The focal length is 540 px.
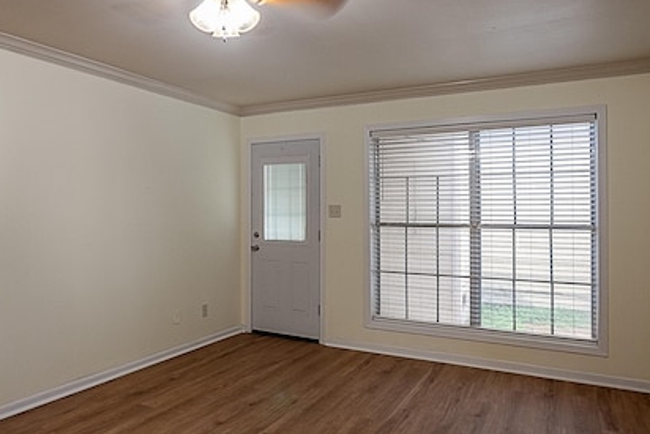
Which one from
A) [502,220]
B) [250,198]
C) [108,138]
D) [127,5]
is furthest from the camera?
[250,198]

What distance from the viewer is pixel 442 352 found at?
16.2ft

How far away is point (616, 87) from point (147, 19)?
11.3 feet

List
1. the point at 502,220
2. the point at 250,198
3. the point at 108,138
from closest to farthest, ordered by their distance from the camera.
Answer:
the point at 108,138 → the point at 502,220 → the point at 250,198

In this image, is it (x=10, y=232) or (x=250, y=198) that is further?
(x=250, y=198)

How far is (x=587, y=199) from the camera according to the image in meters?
4.47

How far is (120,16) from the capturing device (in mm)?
2892

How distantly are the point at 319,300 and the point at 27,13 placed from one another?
365 cm

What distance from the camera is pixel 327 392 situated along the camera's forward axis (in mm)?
4037

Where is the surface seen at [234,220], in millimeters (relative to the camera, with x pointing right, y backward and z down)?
(-978, -5685, 33)

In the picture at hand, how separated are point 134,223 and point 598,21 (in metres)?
3.50

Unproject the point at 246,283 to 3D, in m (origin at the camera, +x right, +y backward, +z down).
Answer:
(-0.86, -5.79, 0.72)

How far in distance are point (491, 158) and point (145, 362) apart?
11.1 ft

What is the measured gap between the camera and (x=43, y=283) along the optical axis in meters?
3.49

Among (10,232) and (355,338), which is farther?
(355,338)

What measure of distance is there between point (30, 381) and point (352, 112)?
11.7 feet

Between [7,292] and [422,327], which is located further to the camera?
[422,327]

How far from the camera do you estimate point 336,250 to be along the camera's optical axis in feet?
17.5

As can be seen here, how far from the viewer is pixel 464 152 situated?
4856mm

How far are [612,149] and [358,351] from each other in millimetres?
2691

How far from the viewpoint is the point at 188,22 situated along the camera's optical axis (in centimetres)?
303

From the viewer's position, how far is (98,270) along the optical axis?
3.94 m

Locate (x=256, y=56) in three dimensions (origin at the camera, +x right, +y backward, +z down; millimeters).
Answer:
(-493, -3776, -1145)
